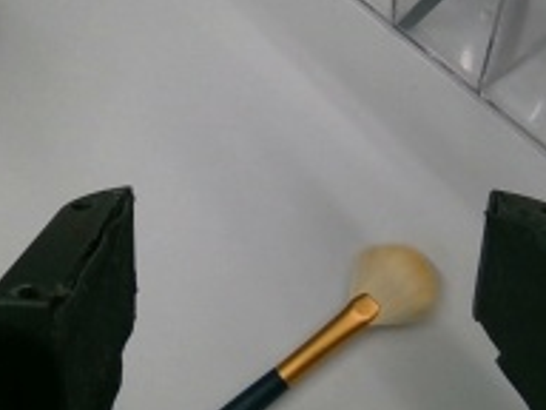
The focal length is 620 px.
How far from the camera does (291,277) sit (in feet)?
0.65

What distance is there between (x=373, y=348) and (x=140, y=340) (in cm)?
7.4

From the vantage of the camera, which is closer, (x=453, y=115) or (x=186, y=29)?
(x=453, y=115)

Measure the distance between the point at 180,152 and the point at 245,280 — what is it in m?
0.06

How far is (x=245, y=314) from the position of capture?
0.20 metres

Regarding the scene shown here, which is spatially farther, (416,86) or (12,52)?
(12,52)

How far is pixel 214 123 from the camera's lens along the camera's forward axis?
227mm

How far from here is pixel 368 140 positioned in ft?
0.70

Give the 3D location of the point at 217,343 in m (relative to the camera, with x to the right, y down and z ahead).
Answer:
(-0.018, 0.043, 0.195)

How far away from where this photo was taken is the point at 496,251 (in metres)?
0.09

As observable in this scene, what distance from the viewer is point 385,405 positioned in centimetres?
18.0

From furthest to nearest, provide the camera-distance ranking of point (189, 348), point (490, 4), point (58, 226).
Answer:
point (189, 348)
point (490, 4)
point (58, 226)

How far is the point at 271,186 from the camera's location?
213mm

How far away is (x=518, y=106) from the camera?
0.20m

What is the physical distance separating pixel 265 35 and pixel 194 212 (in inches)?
3.01

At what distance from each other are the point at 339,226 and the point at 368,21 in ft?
0.27

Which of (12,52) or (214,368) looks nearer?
(214,368)

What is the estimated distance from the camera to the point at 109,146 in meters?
0.23

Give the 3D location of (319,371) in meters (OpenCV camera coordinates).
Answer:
(0.014, 0.049, 0.187)

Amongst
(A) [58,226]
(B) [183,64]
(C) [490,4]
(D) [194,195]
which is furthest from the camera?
(B) [183,64]

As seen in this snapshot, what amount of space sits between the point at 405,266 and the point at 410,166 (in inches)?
1.49

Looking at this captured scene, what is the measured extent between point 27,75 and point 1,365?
8.28 inches

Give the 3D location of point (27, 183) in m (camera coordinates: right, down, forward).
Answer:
(-0.094, -0.008, 0.231)
